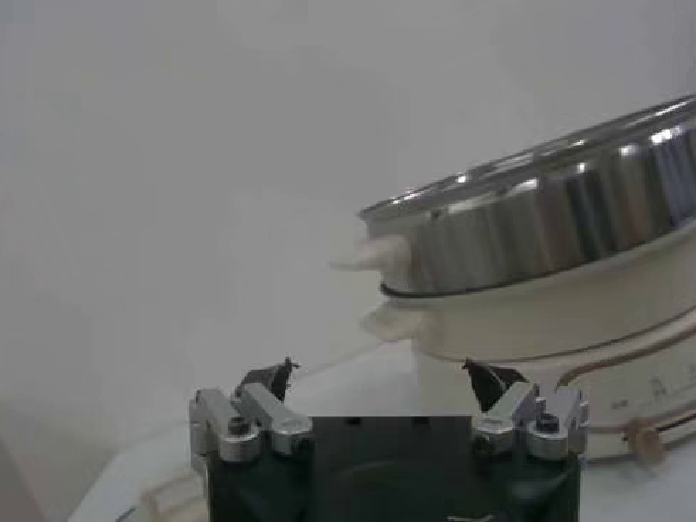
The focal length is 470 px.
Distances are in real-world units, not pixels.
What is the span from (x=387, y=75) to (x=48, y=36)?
1.455 feet

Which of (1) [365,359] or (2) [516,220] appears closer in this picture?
(2) [516,220]

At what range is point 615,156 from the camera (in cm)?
26.0

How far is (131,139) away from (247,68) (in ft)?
0.597

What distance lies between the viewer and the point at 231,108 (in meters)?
0.645

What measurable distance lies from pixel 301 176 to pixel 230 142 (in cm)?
10.8

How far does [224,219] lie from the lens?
66.3 centimetres

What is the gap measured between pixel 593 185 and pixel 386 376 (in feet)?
1.438

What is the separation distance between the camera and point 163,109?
0.624 metres

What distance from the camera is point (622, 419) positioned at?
295 mm

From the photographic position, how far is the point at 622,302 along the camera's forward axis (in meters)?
0.277

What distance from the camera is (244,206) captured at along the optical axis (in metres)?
0.667

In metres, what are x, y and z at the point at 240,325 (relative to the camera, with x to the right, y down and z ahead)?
(-0.158, 0.094, 0.685)

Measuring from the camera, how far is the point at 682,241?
0.272 metres

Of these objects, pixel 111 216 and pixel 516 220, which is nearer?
pixel 516 220

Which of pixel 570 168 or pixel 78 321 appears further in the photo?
pixel 78 321

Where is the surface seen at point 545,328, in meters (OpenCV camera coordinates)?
(0.123, 0.042, 0.289)

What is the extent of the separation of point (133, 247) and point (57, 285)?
0.110m

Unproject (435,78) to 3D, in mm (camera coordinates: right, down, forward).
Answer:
(135, -279, 719)

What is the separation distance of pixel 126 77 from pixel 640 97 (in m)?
0.831

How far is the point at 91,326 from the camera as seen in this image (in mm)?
640
